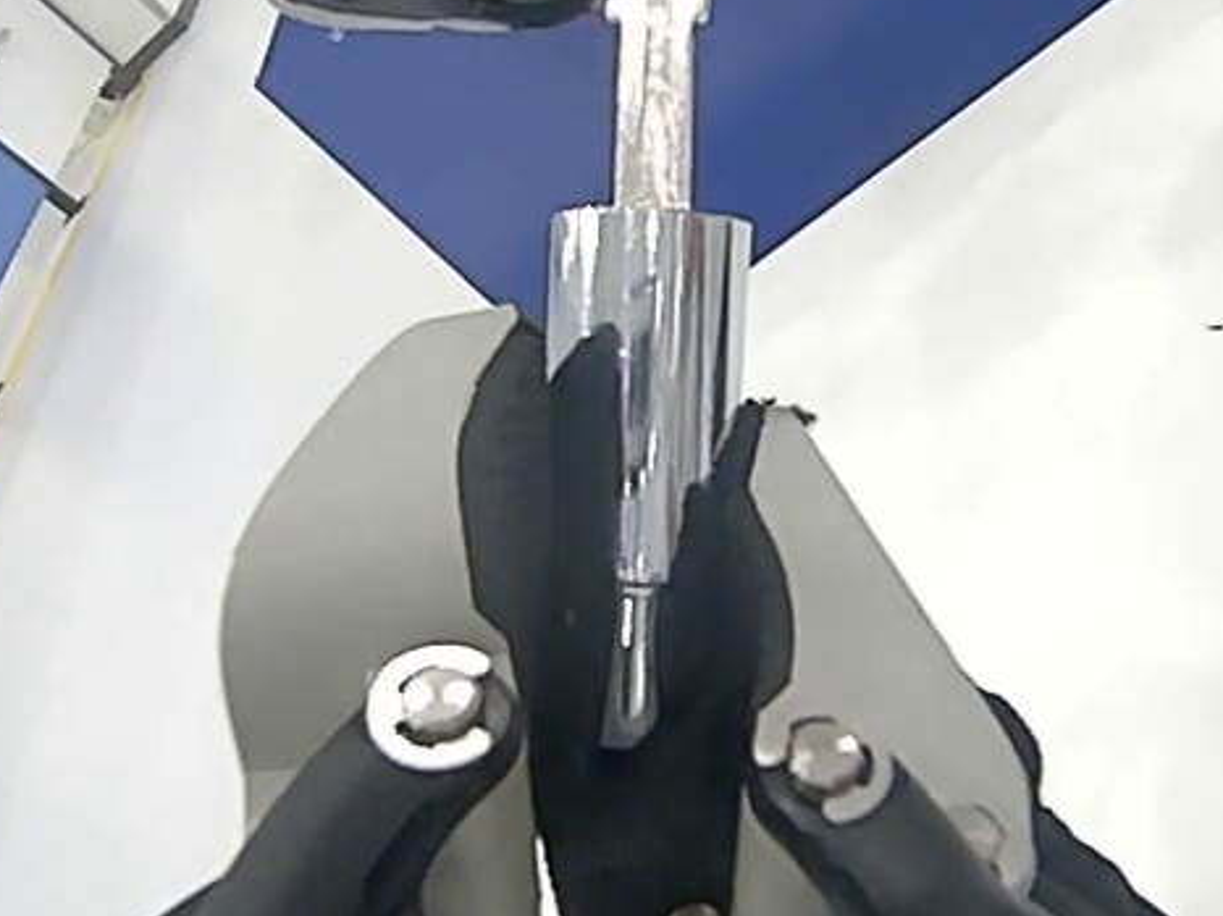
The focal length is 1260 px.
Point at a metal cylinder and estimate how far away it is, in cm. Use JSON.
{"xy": [665, 279], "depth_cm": 11.3}
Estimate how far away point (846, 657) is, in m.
0.10
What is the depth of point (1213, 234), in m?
0.46
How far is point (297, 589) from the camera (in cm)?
9.3
